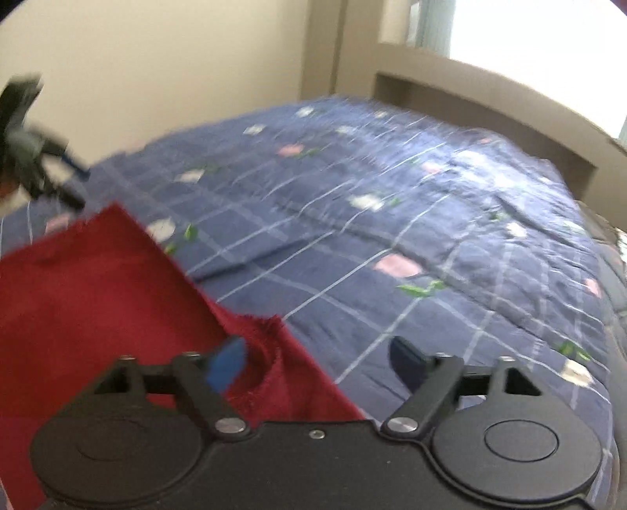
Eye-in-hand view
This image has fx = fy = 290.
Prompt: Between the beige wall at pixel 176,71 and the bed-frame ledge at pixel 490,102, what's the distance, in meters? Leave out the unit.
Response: 1.573

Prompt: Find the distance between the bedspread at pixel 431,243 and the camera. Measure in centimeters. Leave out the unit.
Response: 34.1

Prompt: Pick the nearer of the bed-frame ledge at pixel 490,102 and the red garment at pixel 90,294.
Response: red garment

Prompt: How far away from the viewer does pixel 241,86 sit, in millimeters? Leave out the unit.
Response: 1399

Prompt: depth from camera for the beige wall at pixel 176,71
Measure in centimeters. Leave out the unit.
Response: 104.8

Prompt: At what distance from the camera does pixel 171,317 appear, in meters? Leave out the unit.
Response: 0.224

